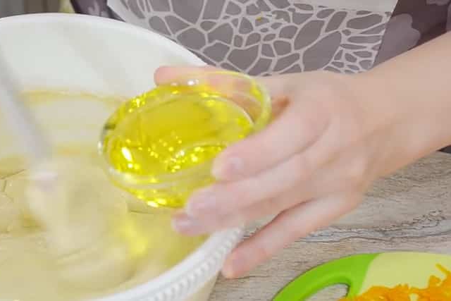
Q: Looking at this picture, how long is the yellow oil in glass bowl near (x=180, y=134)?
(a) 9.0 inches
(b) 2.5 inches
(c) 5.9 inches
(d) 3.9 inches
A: d
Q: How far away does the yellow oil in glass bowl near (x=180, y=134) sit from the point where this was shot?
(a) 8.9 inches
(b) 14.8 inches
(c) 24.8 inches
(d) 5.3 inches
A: c
